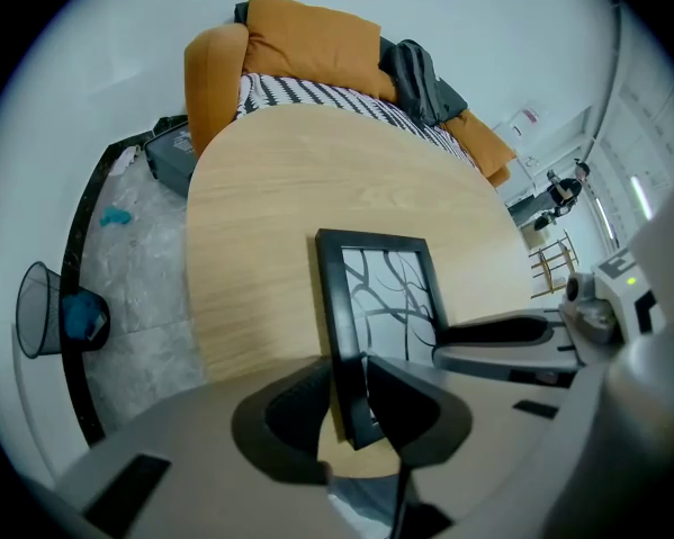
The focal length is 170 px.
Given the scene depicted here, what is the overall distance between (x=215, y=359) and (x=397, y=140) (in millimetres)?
373

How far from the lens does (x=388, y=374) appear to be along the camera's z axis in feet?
0.233

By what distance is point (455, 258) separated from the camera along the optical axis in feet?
0.643

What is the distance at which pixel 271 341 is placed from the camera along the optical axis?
0.314ft

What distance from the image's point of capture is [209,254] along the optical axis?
0.316 ft

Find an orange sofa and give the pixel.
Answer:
(322, 52)

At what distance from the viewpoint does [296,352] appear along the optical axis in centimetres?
9.9

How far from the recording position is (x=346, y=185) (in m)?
0.159

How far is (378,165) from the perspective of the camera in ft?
0.633

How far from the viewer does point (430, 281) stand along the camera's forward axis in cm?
13.6

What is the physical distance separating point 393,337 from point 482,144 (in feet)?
4.741

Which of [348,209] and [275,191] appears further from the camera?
[348,209]

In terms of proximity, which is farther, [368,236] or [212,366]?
[368,236]

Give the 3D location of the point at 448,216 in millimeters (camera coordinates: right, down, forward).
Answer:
(169, -82, 224)

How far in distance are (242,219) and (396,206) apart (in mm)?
155

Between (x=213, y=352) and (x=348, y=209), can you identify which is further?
(x=348, y=209)

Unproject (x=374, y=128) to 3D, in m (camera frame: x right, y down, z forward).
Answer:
(0.058, -0.234, 0.230)

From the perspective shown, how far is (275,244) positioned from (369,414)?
0.135 meters
